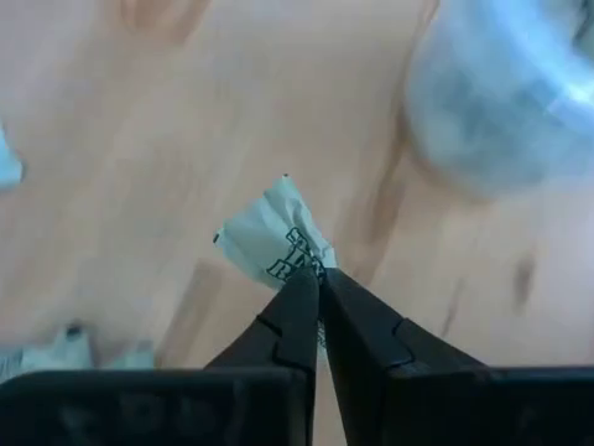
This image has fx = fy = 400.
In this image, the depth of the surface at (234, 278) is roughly 6 in.
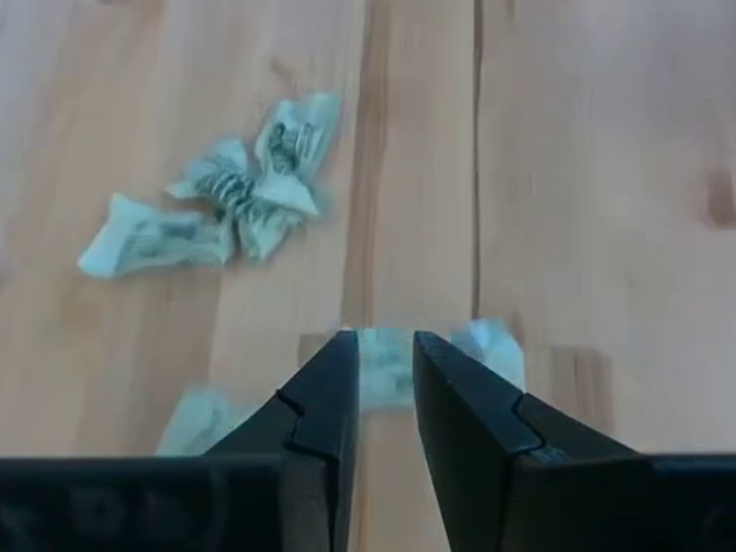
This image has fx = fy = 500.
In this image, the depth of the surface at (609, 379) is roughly 6 in.
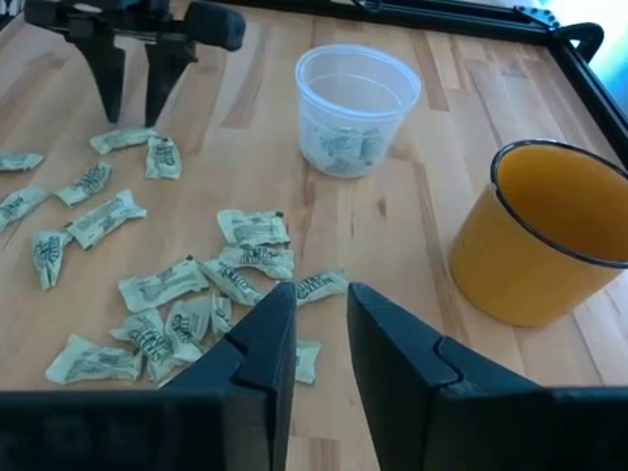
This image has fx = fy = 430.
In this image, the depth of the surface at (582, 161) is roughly 12 in.
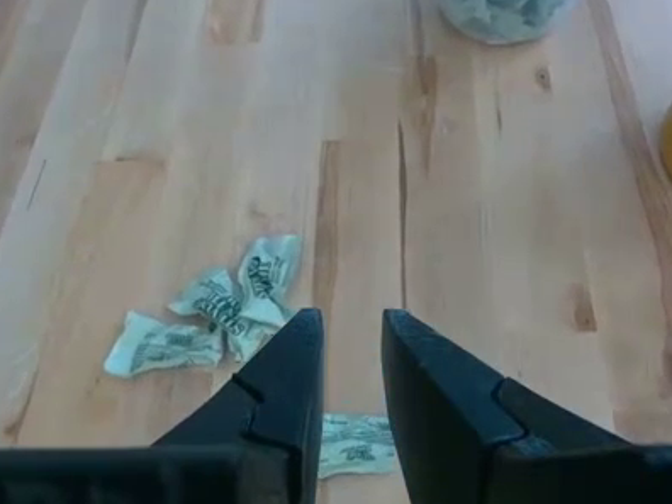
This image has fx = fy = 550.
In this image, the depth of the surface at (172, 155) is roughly 12 in.
